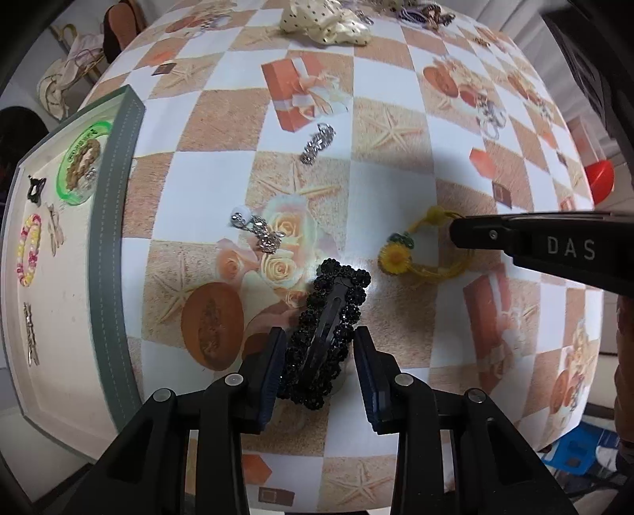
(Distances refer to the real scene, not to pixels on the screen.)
Compute the norm of the vector from the spot at (151,341) to the spot at (369,426).
~0.153 m

Please tell me the depth of the spot at (218,309) as seen from the camera.
About 0.135 m from the camera.

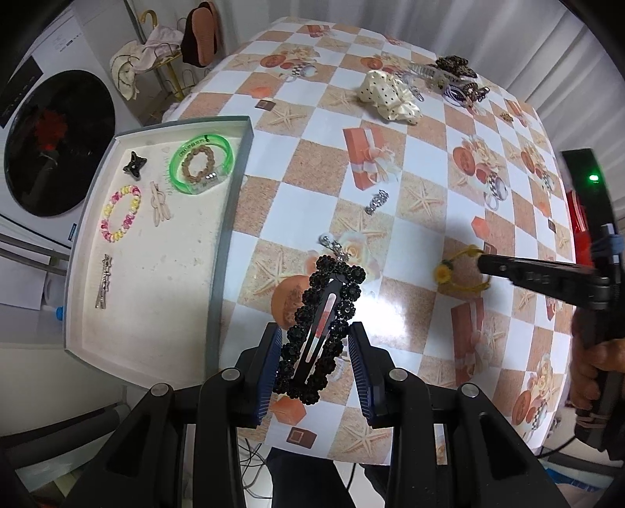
Compute the norm of the vector from the spot at (429,171) to the spot at (247,437).
~0.367 m

Please tell me the depth of the spot at (199,254) as seen from the camera.
About 0.221 m from the camera.

